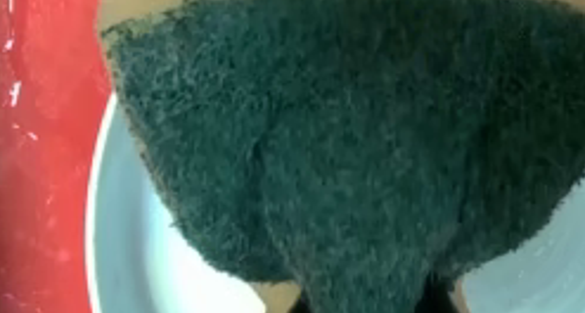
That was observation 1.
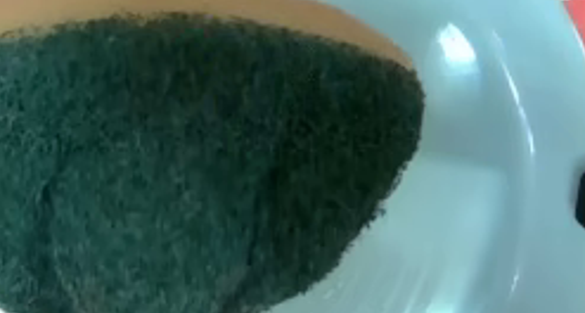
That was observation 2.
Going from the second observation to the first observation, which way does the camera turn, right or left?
Left.

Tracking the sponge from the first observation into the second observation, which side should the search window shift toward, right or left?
Left.

